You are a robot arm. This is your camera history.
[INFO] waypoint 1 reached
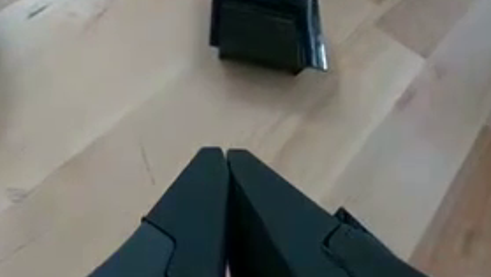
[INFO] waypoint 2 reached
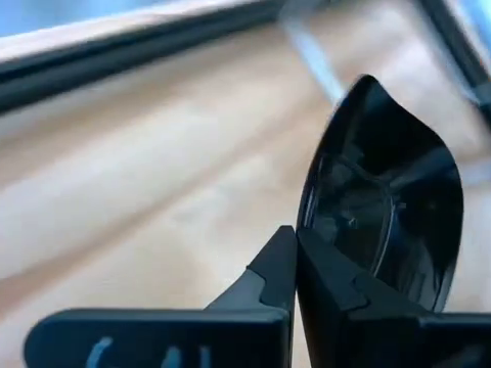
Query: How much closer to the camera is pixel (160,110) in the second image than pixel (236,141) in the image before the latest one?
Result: 3.7 cm.
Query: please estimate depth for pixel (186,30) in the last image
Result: About 25.2 cm.
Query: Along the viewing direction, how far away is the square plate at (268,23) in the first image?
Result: About 31.7 cm.
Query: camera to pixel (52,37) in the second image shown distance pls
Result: About 19.9 cm.
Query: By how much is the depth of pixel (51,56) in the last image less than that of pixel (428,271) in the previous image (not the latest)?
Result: 6.5 cm.
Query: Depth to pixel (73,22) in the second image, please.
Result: About 20.8 cm.
